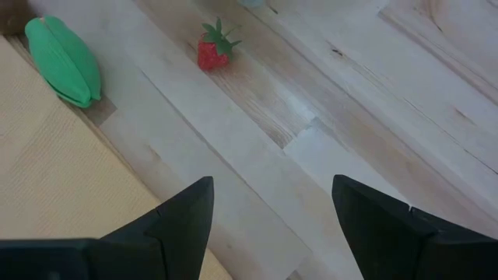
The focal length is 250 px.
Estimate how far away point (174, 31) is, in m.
0.261
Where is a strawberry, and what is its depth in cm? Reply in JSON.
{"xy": [215, 54], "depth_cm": 22.6}
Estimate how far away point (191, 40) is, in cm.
25.7
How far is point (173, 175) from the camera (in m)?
0.237
